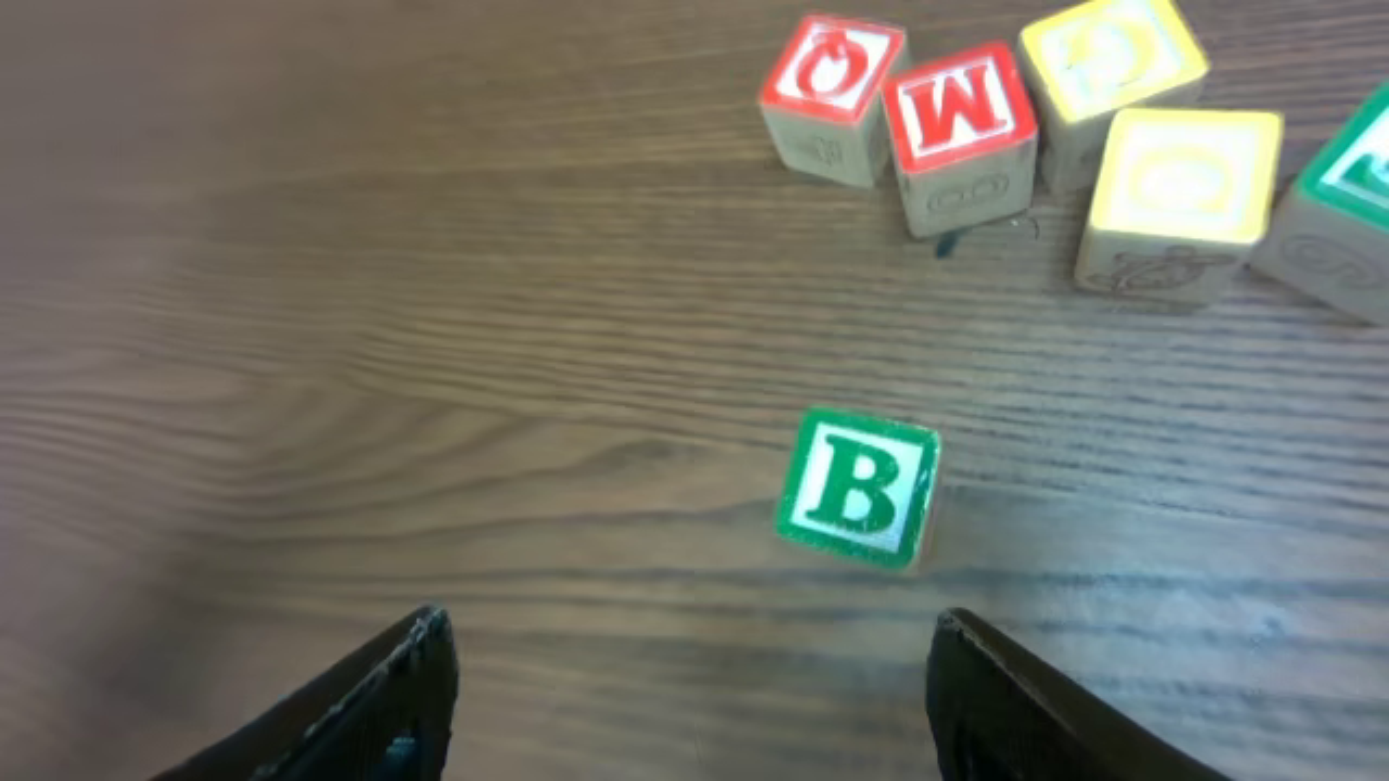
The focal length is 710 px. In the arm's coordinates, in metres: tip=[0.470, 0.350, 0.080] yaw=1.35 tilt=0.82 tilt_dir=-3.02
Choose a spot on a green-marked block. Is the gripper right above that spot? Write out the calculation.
Green-marked block: at (860, 478)
Going straight down, the gripper lands at: (808, 640)
Error right in the image ≈ 0.019 m
Error up in the image ≈ 0.033 m
Image right, in the arm's axes = (cos(yaw), sin(yaw)) = (cos(1.35), sin(1.35)) = (0.219, 0.976)
Image up, in the arm's axes = (-sin(yaw), cos(yaw)) = (-0.976, 0.219)
Move = error right × image right + error up × image up = 0.019 × (0.219, 0.976) + 0.033 × (-0.976, 0.219) = (-0.028, 0.026) m
Target = tip + move = (0.470, 0.350) + (-0.028, 0.026) = (0.442, 0.376) m
Distance to move = √((-0.028)² + 0.026²) = 0.038 m
Lined up (within 0.02 m)? 0.038 ≥ 0.02, so no
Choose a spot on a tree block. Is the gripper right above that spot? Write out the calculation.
Tree block: at (1183, 191)
Going straight down, the gripper lands at: (808, 640)
Error right in the image ≈ 0.087 m
Error up in the image ≈ 0.086 m
Image right, in the arm's axes = (cos(yaw), sin(yaw)) = (cos(1.35), sin(1.35)) = (0.219, 0.976)
Image up, in the arm's axes = (-sin(yaw), cos(yaw)) = (-0.976, 0.219)
Move = error right × image right + error up × image up = 0.087 × (0.219, 0.976) + 0.086 × (-0.976, 0.219) = (-0.065, 0.104) m
Target = tip + move = (0.470, 0.350) + (-0.065, 0.104) = (0.405, 0.454) m
Distance to move = √((-0.065)² + 0.104²) = 0.123 m
Lined up (within 0.02 m)? 0.123 ≥ 0.02, so no
